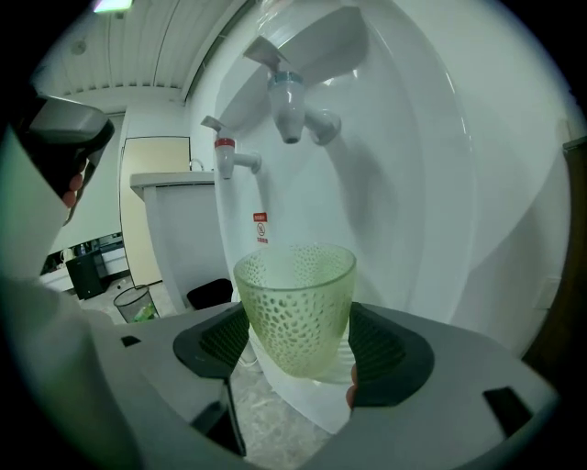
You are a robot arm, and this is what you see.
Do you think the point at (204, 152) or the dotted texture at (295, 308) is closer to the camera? The dotted texture at (295, 308)
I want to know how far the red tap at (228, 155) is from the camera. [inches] 5.4 in
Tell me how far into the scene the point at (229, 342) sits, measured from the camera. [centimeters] 6.4 cm
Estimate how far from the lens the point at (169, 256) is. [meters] 0.459 m
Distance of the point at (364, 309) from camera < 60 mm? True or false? False
